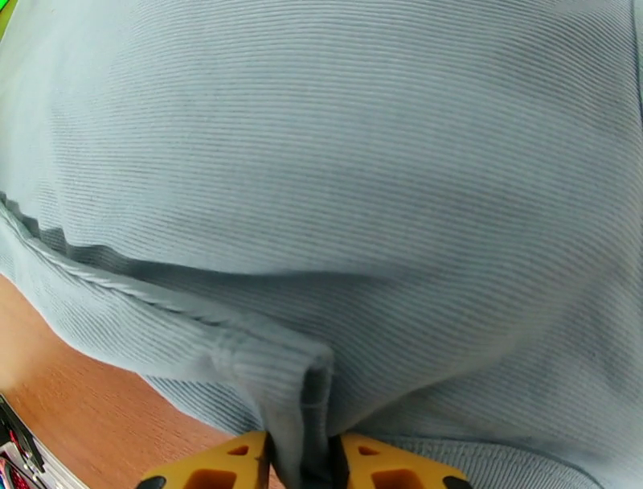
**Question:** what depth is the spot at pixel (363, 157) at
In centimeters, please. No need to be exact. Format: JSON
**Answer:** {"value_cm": 7}

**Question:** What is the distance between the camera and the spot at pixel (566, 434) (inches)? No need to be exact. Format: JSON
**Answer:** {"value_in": 3}

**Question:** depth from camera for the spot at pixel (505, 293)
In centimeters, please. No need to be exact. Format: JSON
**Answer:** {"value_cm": 7}

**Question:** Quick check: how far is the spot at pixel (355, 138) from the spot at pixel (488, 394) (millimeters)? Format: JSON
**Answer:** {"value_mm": 71}

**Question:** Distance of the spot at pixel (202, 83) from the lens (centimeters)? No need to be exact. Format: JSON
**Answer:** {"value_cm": 8}

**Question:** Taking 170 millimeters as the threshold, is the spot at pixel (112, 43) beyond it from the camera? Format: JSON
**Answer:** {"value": false}

